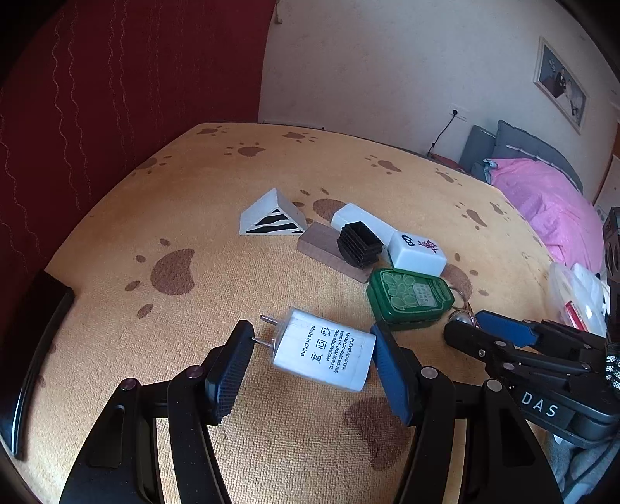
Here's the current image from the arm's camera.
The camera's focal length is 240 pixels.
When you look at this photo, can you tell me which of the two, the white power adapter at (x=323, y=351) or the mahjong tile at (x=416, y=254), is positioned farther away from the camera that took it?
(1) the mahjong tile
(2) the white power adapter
1
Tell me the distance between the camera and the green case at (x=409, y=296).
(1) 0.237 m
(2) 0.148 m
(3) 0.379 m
2
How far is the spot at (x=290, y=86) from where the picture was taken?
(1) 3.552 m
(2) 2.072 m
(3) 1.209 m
3
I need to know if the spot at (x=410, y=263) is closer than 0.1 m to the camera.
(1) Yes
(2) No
2
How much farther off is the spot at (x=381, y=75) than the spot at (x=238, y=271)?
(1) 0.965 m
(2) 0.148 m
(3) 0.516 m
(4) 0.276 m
1
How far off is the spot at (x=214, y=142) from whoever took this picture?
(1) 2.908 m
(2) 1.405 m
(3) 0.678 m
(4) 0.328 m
4
